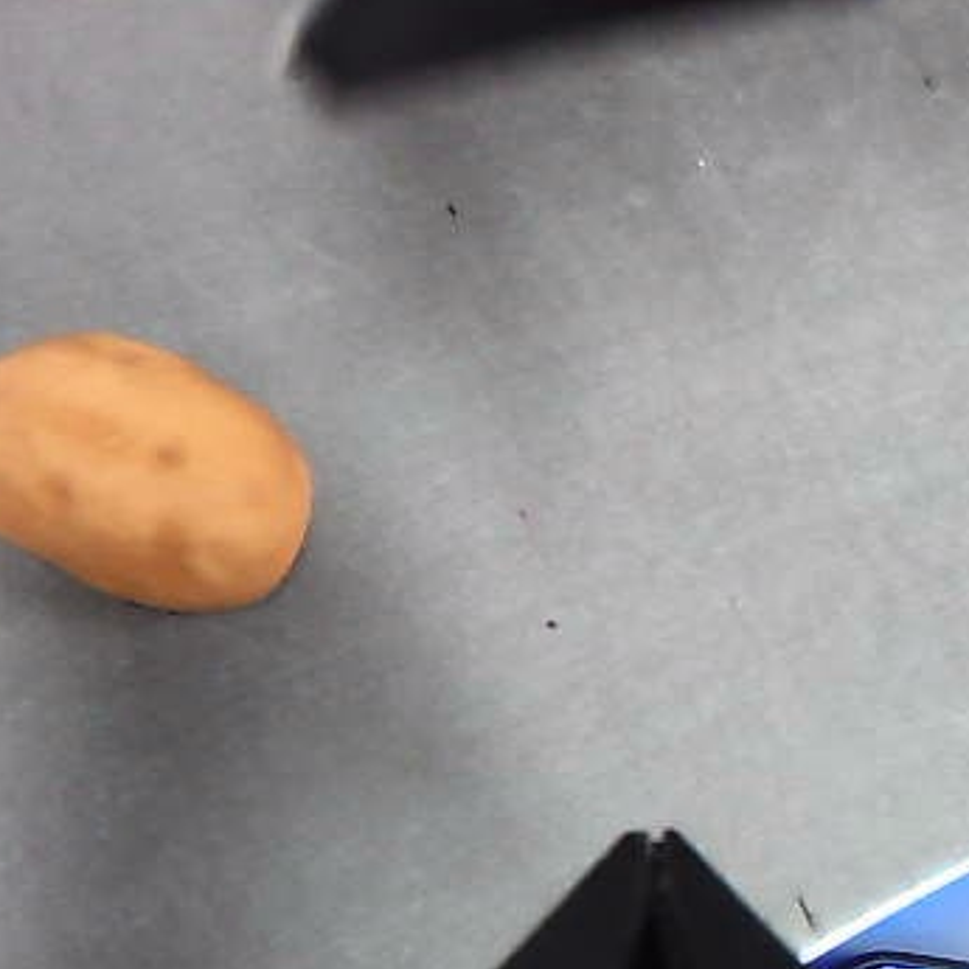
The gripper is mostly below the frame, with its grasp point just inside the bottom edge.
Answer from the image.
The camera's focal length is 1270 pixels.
Does the TCP fall short of the potato at <127, 473> after 40 cm along its heading? Answer yes or no. no
Operator question: is the potato at <127, 473> on the right of the gripper? Answer yes or no. no
